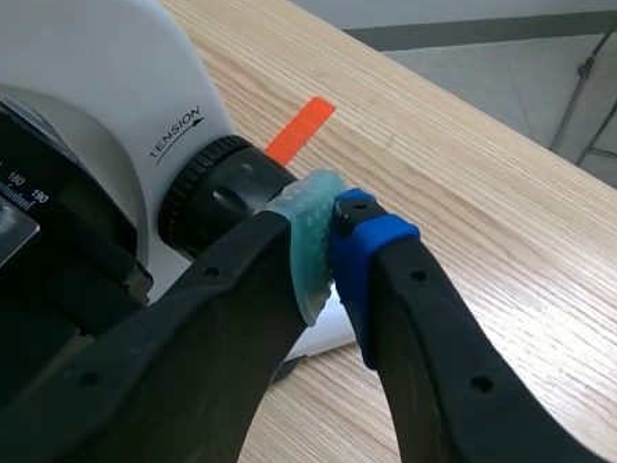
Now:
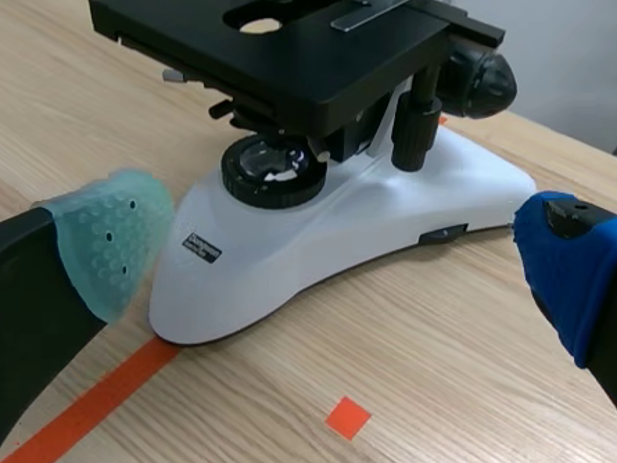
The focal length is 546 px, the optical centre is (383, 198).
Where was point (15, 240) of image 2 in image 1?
on the gripper
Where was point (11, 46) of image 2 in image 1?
out of view
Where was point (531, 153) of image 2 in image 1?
[444, 167]
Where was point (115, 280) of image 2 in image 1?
on the gripper
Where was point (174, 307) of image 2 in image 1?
out of view
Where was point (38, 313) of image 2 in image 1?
on the gripper
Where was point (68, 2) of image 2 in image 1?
out of view
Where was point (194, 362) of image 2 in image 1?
out of view
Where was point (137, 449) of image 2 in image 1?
out of view
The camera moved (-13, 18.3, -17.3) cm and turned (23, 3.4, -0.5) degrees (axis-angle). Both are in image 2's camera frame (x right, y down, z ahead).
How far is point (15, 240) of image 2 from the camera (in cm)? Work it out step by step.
Match in image 1: it moves with the camera, so can't triangulate
Estimated depth ≈ 8.5 cm
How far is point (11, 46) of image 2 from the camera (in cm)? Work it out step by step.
Match in image 1: out of view, so can't triangulate
Estimated depth ≈ 55.5 cm
